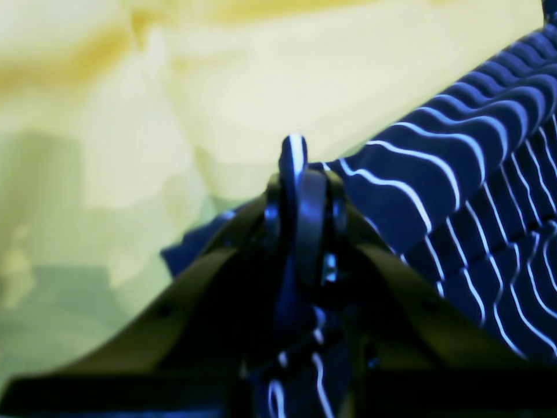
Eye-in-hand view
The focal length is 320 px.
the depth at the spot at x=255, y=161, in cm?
The depth is 18.7 centimetres.
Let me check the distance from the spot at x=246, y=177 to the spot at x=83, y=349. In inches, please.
4.4 inches or so.
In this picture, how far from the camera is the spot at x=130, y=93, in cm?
Maybe 16.2 centimetres.
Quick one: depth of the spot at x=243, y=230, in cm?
The spot at x=243, y=230 sits about 9.6 centimetres away.
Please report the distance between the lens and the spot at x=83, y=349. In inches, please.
Roughly 5.7 inches.
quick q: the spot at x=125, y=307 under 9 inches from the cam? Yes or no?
yes
